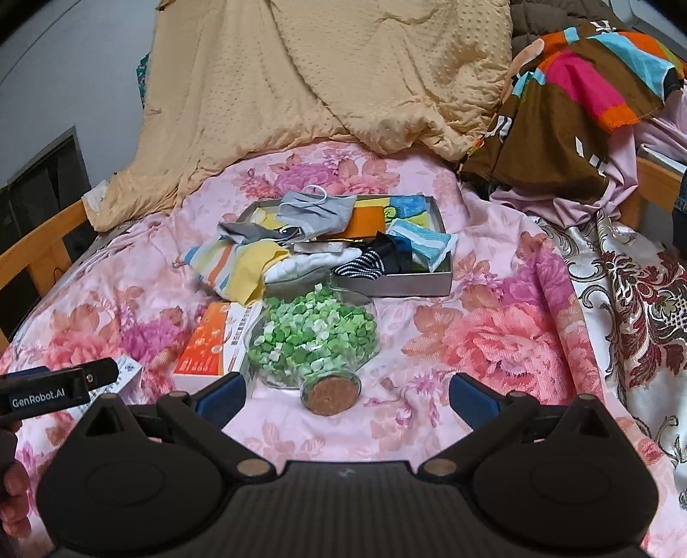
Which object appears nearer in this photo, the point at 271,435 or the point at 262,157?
the point at 271,435

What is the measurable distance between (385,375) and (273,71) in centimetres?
83.8

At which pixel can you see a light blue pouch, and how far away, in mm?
(429, 247), 398 mm

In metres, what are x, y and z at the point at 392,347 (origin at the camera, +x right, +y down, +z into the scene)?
(0.048, 0.054, 0.339)

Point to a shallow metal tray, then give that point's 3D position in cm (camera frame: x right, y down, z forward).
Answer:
(399, 287), at (6.3, -1.2, 38.6)

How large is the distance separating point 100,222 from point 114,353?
0.45m

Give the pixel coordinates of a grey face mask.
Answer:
(317, 212)

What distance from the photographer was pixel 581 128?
32.1 cm

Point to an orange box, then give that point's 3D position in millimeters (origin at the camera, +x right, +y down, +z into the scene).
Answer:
(206, 343), at (-154, 51, 321)

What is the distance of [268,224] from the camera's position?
1.930ft

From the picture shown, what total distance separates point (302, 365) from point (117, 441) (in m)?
0.24

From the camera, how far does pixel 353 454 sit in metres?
0.25

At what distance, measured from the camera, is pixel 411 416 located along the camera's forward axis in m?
0.25

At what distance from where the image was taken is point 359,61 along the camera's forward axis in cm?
69.4

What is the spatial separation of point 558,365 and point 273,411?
274 millimetres

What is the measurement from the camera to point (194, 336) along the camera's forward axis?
1.093 ft

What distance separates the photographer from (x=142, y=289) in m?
0.44

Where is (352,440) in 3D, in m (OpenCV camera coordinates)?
(0.004, 0.122, 0.254)

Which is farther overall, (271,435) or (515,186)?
(515,186)

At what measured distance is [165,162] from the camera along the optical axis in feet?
2.52

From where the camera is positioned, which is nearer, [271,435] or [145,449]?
[145,449]
